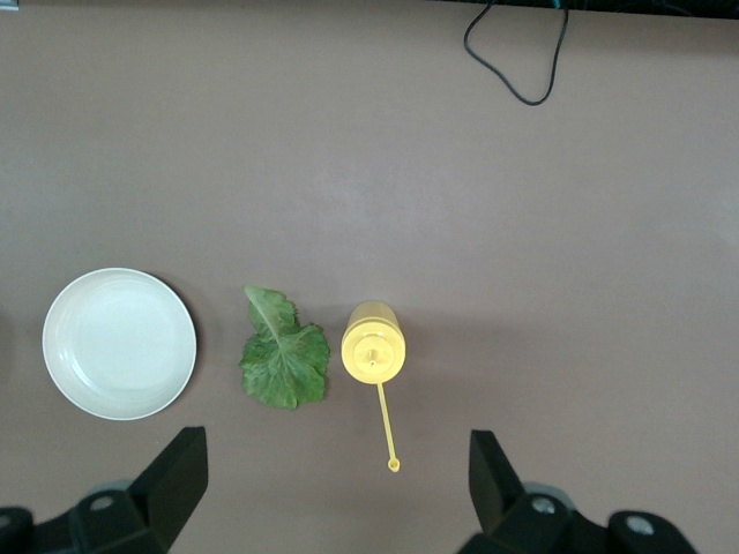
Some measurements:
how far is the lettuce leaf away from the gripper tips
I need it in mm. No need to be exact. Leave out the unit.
425
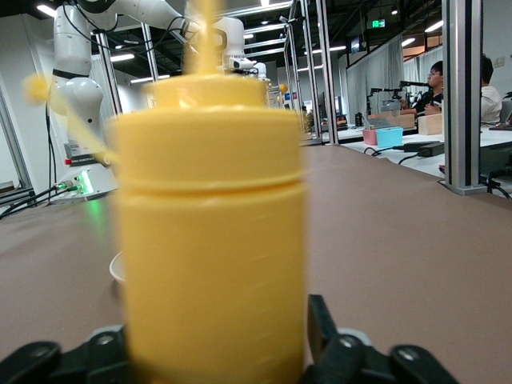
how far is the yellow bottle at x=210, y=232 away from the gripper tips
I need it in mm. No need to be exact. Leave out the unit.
94
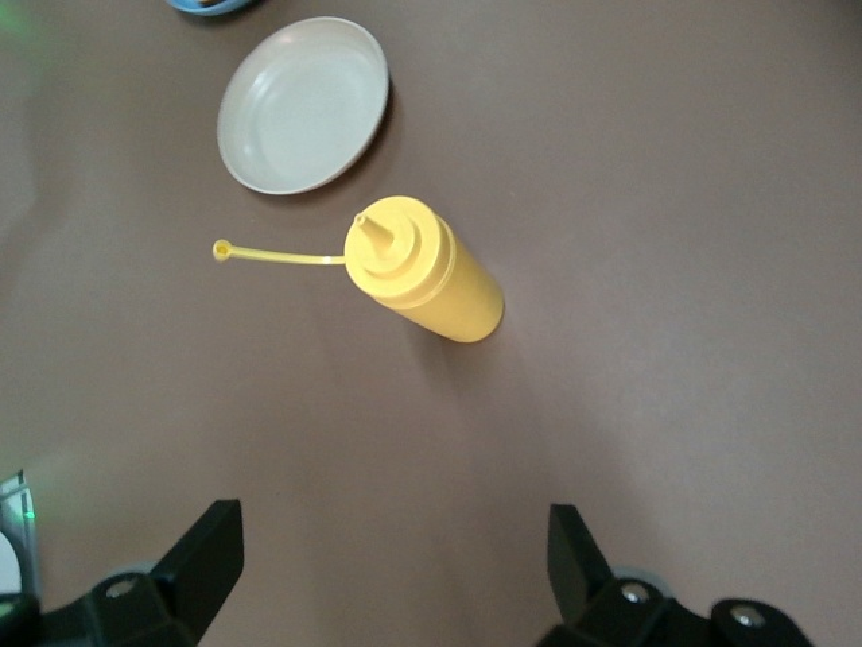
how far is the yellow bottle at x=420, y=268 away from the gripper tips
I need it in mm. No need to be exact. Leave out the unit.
155
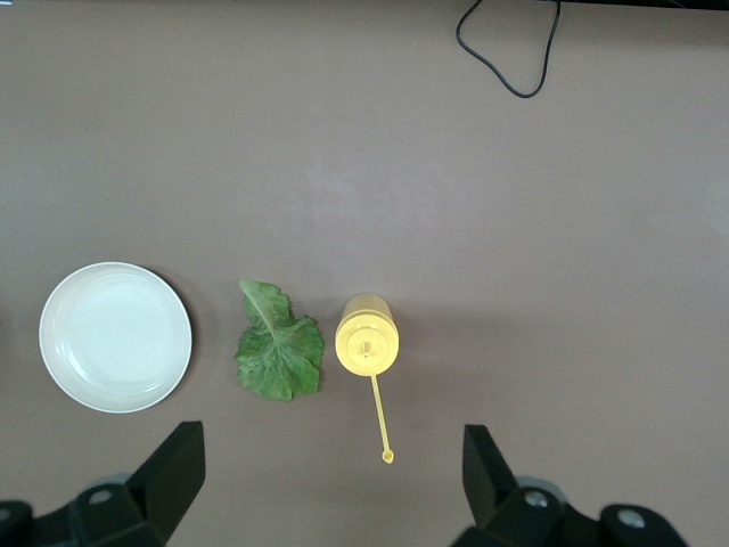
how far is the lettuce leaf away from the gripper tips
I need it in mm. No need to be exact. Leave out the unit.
422
